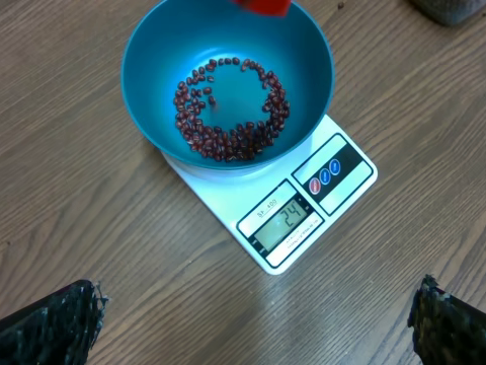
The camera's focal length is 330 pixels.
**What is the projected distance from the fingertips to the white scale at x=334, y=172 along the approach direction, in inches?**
Close to 8.9 in.

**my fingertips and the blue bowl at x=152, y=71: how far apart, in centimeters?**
25.0 cm.

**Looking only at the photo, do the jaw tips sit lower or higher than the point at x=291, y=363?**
The jaw tips are higher in the photo.

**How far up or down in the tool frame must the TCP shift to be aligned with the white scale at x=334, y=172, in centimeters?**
Shift 6.2 cm down.

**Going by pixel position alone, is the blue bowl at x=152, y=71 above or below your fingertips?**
The blue bowl at x=152, y=71 appears above the fingertips in the photo.

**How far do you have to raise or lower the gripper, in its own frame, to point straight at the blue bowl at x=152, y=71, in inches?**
Go 1.3 in up.

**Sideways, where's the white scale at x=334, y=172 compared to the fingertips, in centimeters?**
7.4 cm right, approximately.

